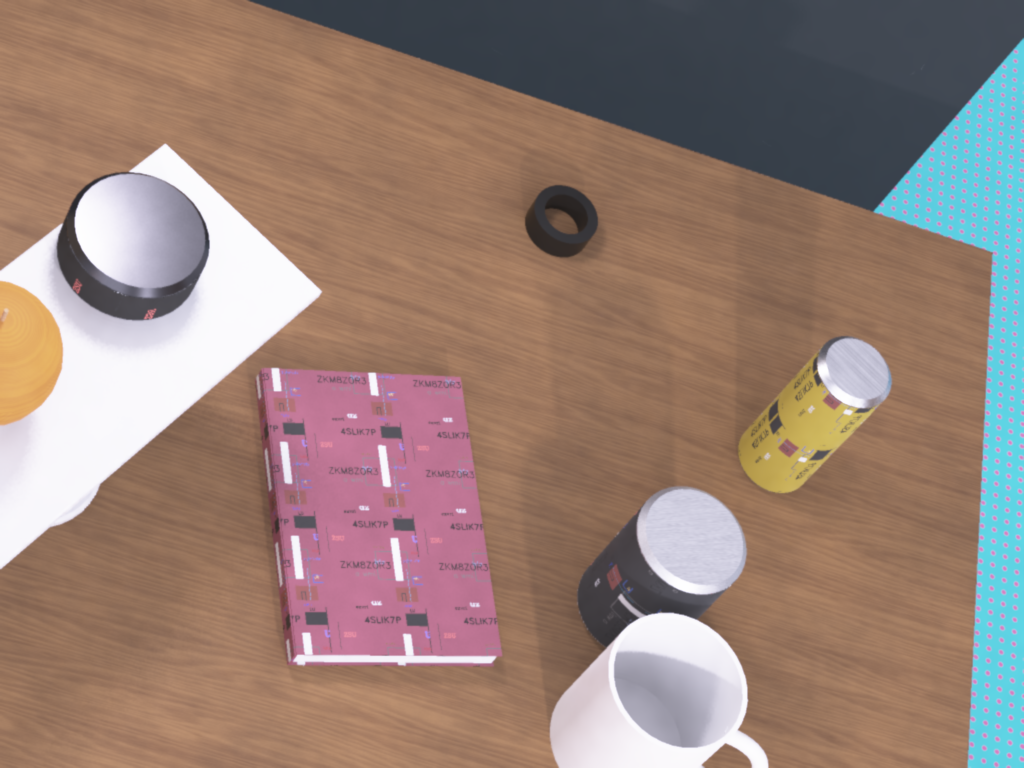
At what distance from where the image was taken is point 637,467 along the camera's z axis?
1.940 m

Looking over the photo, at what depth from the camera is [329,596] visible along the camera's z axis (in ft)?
5.877

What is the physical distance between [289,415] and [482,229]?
0.748 ft

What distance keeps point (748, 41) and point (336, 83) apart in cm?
42.6

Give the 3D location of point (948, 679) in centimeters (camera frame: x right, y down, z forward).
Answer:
(29.4, 19.9, 194.7)

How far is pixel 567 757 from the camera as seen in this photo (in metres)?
1.798

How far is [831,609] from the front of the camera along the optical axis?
1940mm

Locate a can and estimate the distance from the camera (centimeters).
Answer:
(133, 246), 166.7 centimeters

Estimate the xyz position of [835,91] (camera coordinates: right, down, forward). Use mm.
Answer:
(261, -236, 2329)

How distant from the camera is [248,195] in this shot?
193.4cm

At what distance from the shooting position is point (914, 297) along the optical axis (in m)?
2.097

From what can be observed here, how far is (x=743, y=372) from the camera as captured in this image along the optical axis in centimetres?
200.9

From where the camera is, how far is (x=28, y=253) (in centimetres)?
168.1

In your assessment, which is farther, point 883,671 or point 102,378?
point 883,671

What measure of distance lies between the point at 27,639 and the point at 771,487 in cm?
52.7

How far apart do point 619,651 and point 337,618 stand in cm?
17.8

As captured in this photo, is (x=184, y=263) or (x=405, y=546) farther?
(x=405, y=546)

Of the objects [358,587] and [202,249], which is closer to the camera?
[202,249]
